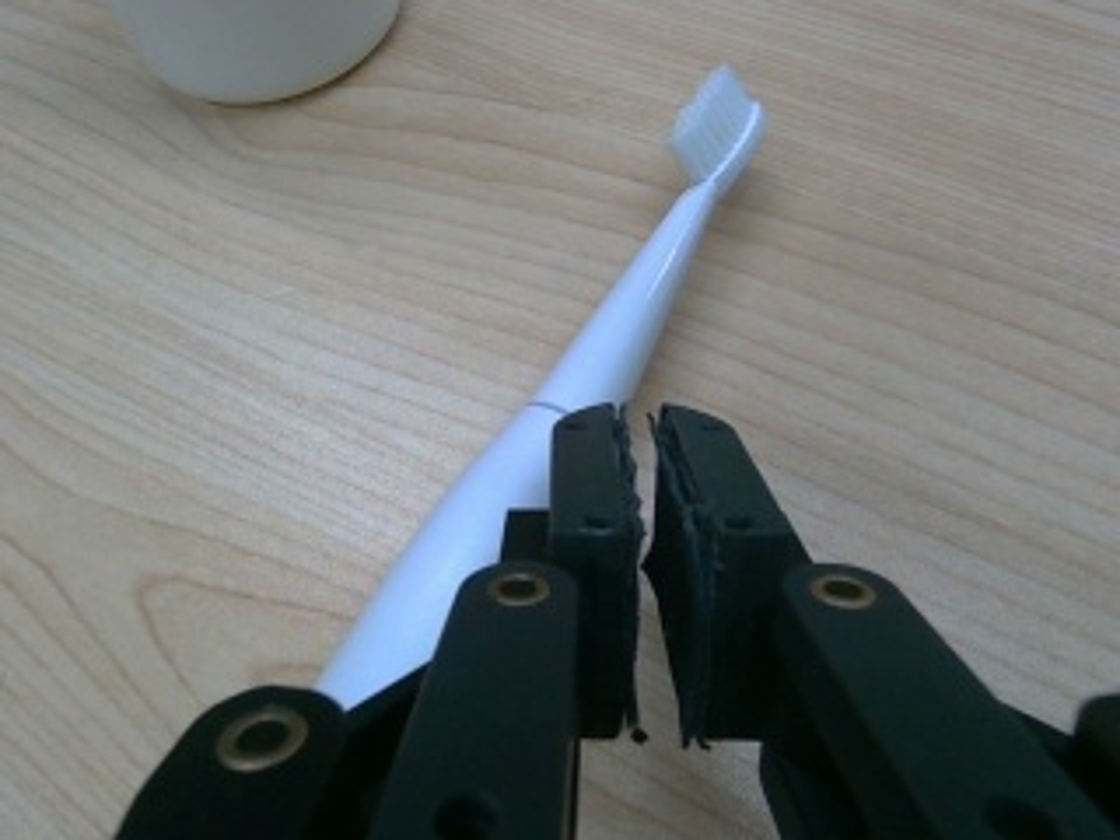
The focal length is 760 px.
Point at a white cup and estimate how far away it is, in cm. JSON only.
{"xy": [236, 50], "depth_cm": 16.9}
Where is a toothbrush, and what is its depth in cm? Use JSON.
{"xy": [498, 484], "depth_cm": 9.7}
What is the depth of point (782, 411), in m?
0.14
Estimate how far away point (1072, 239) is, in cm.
14.6
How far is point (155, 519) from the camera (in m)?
0.14
